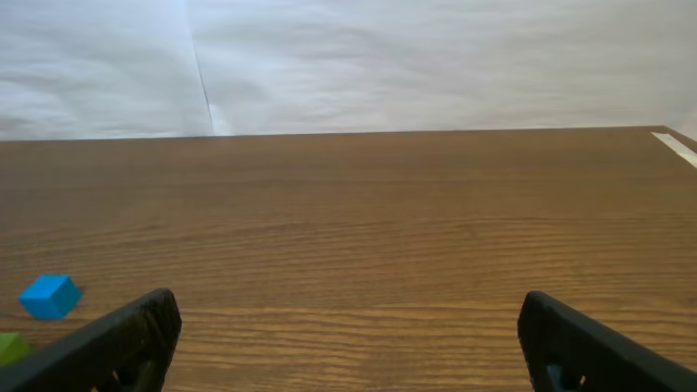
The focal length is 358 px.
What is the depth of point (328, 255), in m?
0.367
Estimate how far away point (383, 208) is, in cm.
43.7
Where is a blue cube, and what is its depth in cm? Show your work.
Pixel: (49, 294)
Endpoints: (36, 280), (67, 314)
Apparent span = sqrt((67 - 36)^2 + (314 - 280)^2) = 46 px
Actual span ≈ 4.0 cm
Depth = focal length * actual span / apparent span = 358 * 4.0 / 46 = 31.1 cm
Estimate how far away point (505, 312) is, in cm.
30.3
